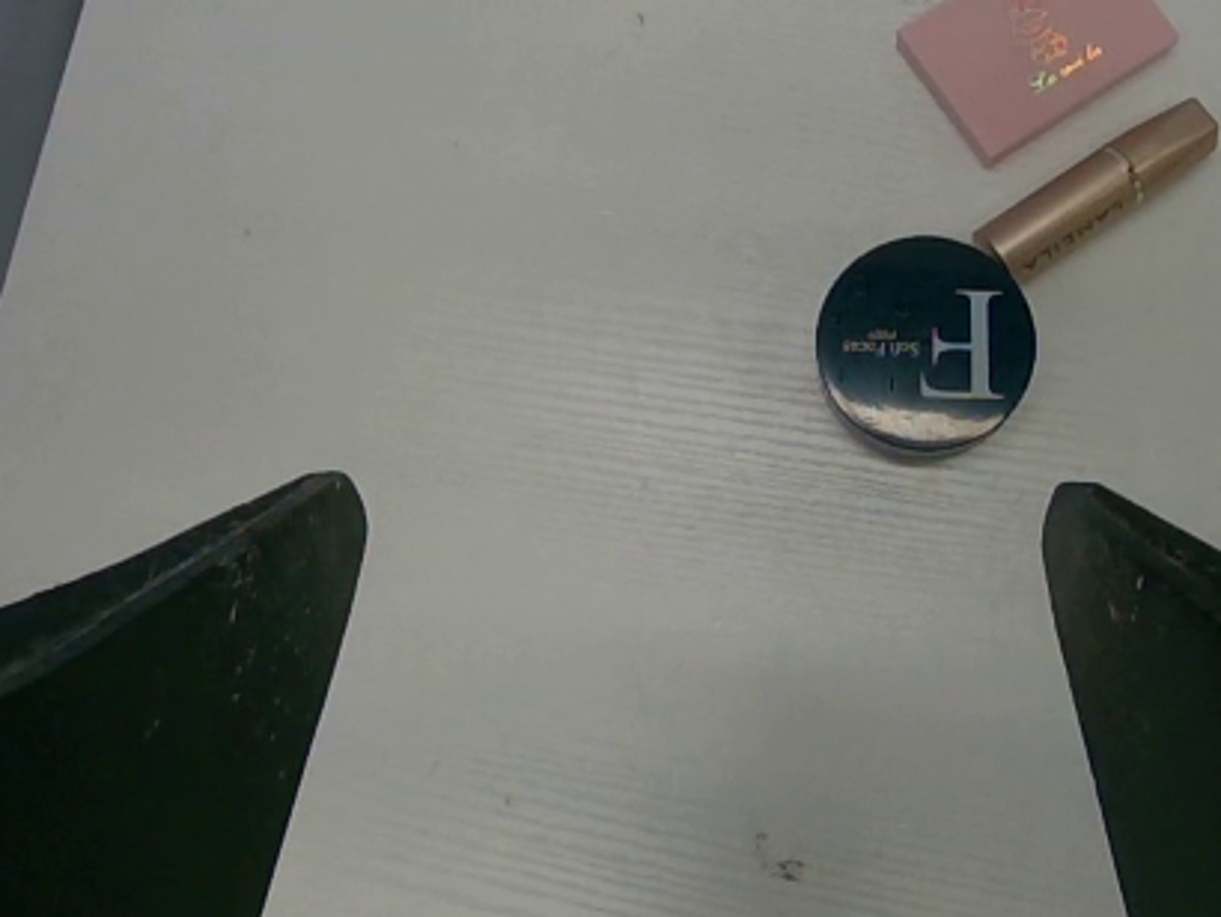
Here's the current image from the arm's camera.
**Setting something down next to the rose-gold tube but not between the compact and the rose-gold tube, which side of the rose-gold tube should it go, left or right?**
Right.

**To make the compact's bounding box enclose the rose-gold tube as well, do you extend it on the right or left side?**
Right.

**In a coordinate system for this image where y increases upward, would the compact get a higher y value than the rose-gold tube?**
No.

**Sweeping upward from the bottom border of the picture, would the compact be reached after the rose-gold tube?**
No.

